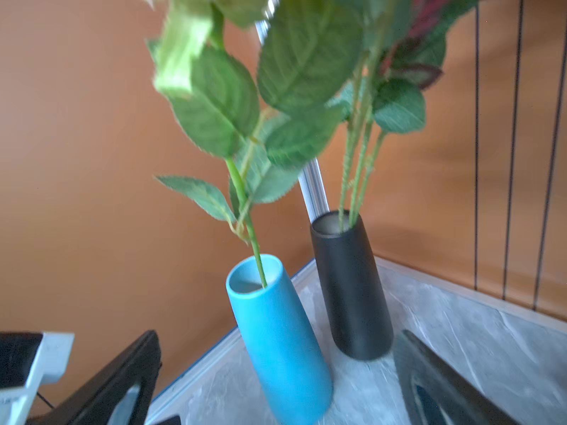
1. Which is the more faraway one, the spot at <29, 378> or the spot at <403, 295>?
spot at <403, 295>
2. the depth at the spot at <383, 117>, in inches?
6.3
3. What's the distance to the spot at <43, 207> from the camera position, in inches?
13.5
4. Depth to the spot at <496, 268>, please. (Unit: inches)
15.9
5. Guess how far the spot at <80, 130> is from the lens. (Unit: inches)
14.0
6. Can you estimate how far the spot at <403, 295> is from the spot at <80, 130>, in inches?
23.9
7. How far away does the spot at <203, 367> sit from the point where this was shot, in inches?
18.5
